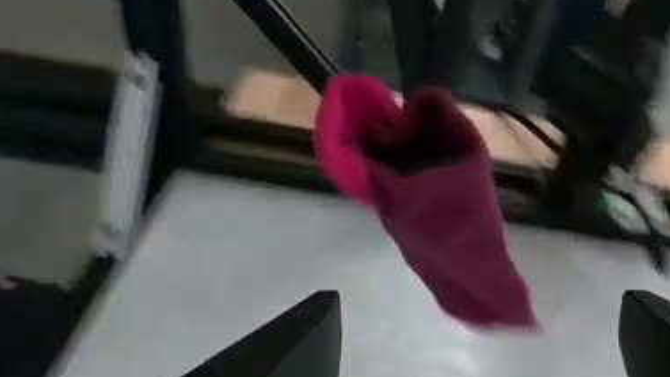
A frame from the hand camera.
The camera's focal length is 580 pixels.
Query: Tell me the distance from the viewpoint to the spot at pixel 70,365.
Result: Roughly 37.5 cm.
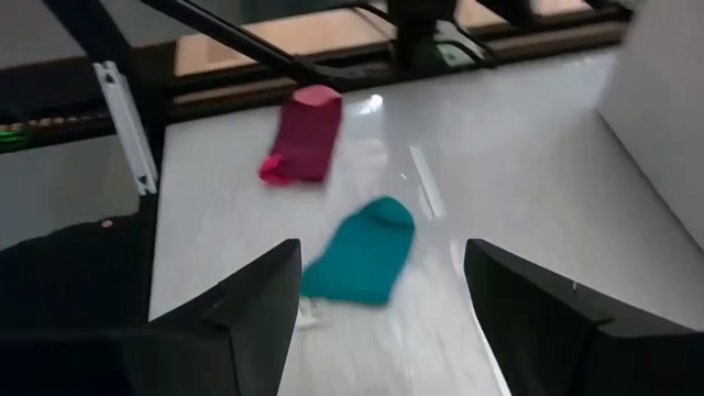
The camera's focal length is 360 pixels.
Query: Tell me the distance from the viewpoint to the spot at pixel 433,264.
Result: Roughly 36.7 cm.
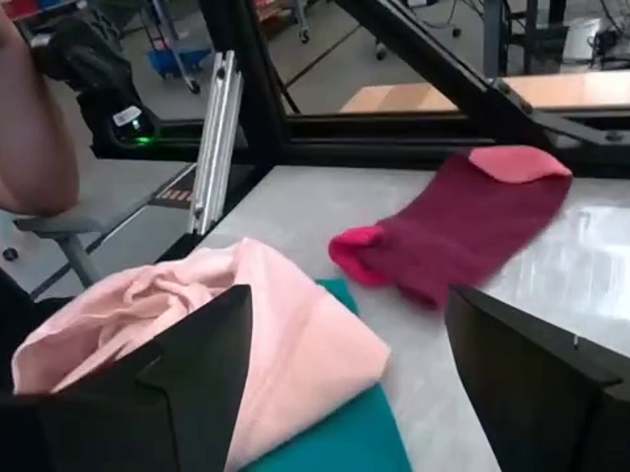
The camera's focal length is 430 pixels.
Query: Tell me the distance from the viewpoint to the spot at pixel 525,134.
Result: Roughly 28.1 cm.
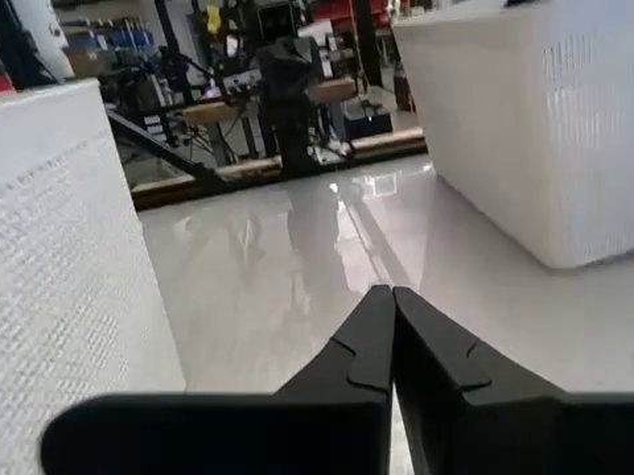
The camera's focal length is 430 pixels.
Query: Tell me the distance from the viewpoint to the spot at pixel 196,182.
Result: Roughly 75.7 cm.
